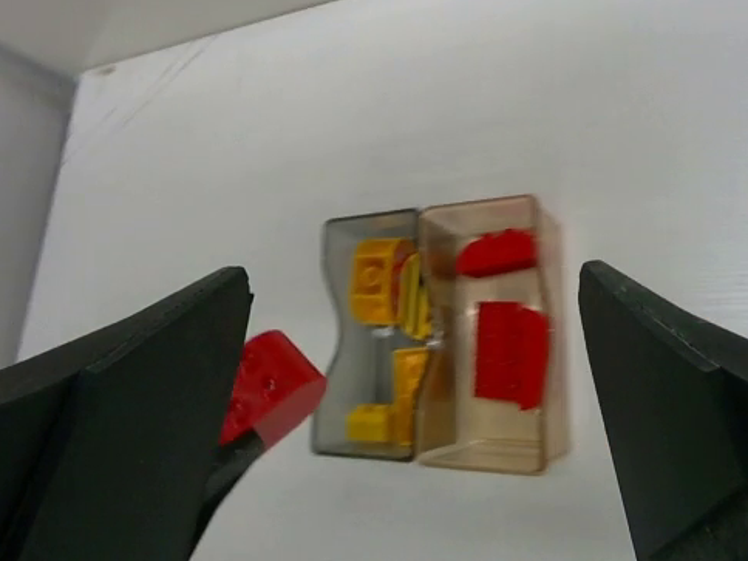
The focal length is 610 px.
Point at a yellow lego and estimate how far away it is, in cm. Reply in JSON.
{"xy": [371, 421], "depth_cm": 41.2}
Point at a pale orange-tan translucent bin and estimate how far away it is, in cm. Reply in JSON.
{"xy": [464, 431], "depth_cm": 41.2}
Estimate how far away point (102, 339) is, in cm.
9.8
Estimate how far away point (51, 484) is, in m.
0.073
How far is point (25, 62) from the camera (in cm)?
78.9
